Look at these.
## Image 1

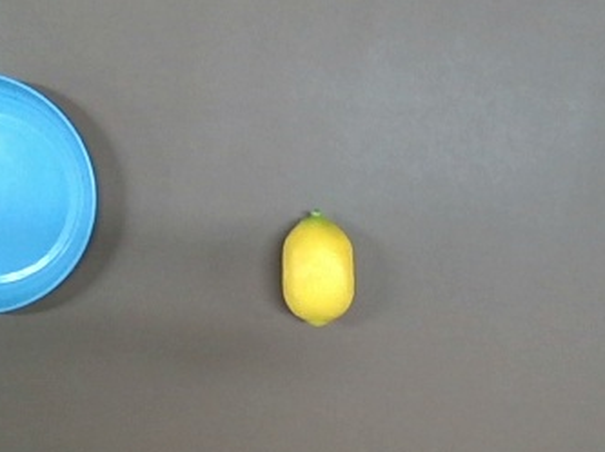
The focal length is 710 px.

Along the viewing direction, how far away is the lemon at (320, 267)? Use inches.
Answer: ~21.4 inches
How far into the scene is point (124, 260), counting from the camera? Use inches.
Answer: ~24.0 inches
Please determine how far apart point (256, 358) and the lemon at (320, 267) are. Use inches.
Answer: ~4.7 inches
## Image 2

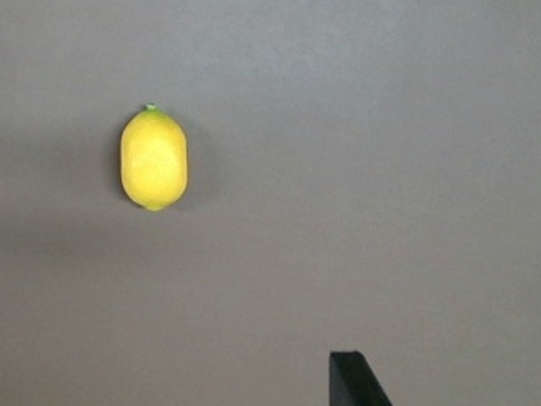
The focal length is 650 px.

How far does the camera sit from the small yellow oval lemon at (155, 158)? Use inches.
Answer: ~20.8 inches
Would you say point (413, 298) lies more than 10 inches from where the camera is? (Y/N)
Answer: Y
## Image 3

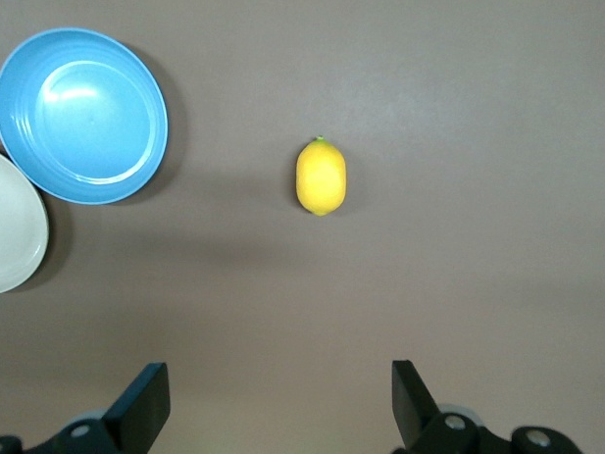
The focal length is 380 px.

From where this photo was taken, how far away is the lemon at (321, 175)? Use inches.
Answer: ~16.5 inches
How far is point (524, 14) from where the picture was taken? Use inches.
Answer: ~17.3 inches
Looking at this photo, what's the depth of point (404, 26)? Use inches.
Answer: ~17.4 inches
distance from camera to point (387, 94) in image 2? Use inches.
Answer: ~24.2 inches
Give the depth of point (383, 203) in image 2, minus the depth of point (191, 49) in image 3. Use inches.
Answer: 7.4 inches
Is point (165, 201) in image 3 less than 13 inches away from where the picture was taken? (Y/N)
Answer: N
